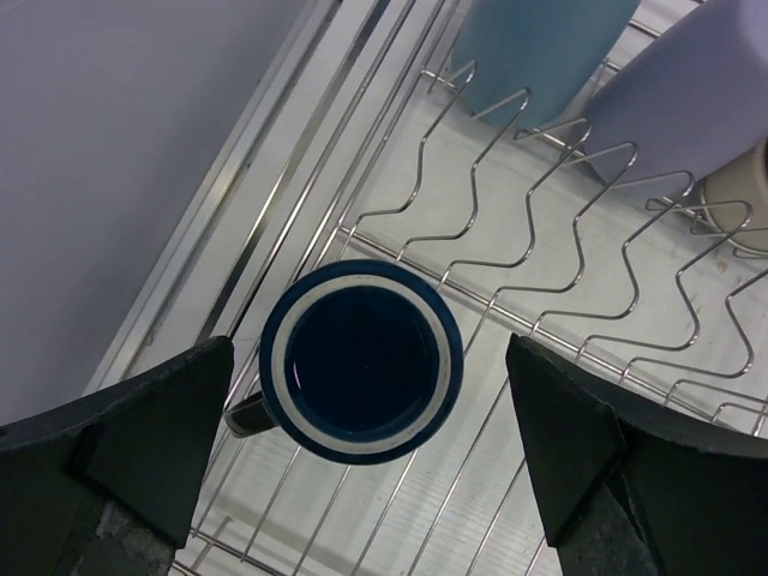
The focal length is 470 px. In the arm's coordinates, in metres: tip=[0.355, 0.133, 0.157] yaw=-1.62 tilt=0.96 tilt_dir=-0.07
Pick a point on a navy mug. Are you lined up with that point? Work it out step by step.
Navy mug: at (360, 360)
Going straight down, the gripper lands at: (367, 364)
Gap right in the picture ≈ -0.002 m
Gap up in the picture ≈ 0.002 m
Picture right, in the arm's axes = (cos(yaw), sin(yaw)) = (cos(-1.62), sin(-1.62)) = (-0.049, -0.999)
Picture up, in the arm's axes = (-sin(yaw), cos(yaw)) = (0.999, -0.049)
Move = gap right × picture right + gap up × picture up = -0.002 × (-0.049, -0.999) + 0.002 × (0.999, -0.049) = (0.002, 0.002) m
Goal = tip + move = (0.355, 0.133) + (0.002, 0.002) = (0.357, 0.135) m
Length of the move = √(0.002² + 0.002²) = 0.003 m
Lined up (within 0.02 m)? 0.003 < 0.02, so yes
